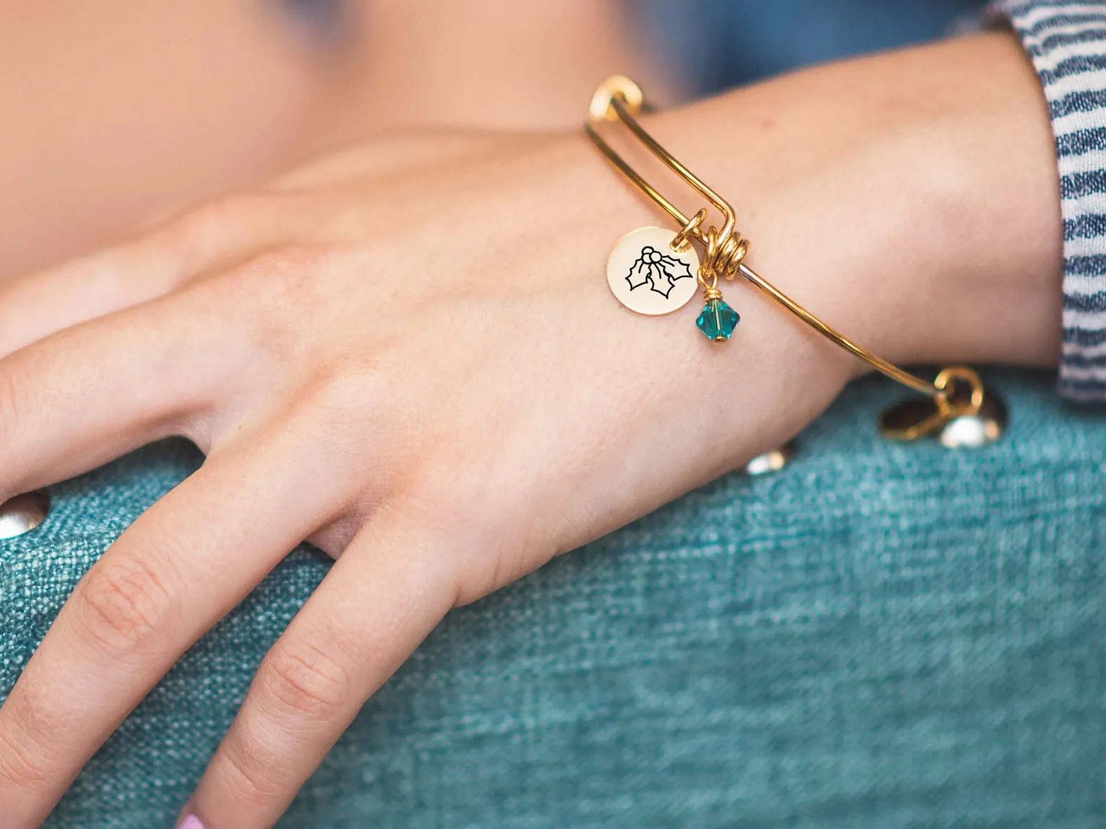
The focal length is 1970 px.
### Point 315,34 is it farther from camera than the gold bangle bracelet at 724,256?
yes

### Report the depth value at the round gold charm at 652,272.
Looks like 27.4 cm.

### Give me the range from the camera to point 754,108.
It's roughly 28.8 cm from the lens.

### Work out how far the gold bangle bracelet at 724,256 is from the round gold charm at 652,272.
About 1.0 cm.

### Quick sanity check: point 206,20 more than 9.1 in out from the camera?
yes

